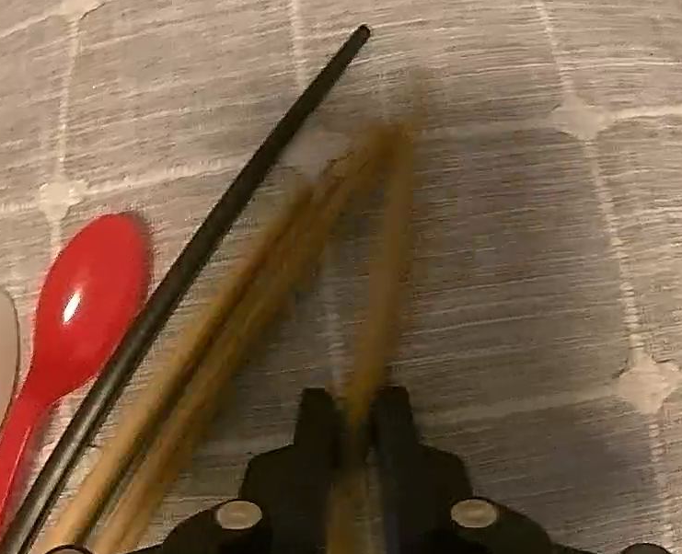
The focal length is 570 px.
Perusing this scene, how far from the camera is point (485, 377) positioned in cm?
12.5

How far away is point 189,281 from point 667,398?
0.393 ft

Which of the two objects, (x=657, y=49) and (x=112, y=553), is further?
(x=657, y=49)

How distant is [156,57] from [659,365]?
15.9 cm

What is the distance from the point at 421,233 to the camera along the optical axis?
0.13m

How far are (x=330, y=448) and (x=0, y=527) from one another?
95mm

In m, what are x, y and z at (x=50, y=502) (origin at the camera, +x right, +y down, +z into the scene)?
(-0.074, 0.058, 0.123)

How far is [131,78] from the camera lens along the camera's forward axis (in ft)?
0.49

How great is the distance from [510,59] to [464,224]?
50 millimetres

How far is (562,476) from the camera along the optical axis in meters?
0.12

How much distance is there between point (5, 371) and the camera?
131mm

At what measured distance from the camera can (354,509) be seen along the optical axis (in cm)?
12.0

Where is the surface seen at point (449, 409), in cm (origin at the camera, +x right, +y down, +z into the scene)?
(2.4, 3.0, 12.4)

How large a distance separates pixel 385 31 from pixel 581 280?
85 mm

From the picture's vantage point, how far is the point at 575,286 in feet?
0.42

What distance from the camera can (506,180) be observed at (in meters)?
0.14

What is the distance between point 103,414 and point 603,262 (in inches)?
5.03

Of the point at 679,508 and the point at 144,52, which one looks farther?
the point at 144,52

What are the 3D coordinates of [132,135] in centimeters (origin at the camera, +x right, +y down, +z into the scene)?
(-5.8, -3.8, 14.5)

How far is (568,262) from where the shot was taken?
0.13 meters
